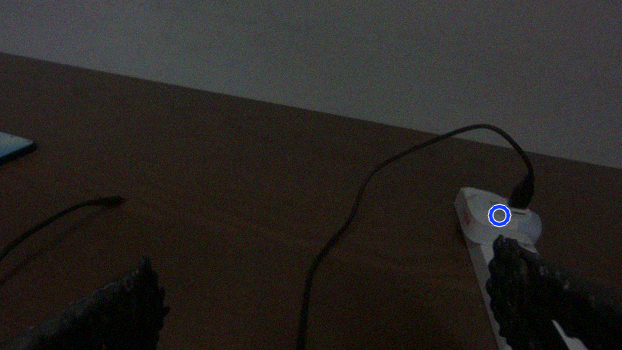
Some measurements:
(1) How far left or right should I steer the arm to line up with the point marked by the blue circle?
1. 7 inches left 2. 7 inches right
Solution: 2
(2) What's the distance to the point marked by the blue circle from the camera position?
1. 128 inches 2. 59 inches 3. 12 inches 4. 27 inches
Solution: 3
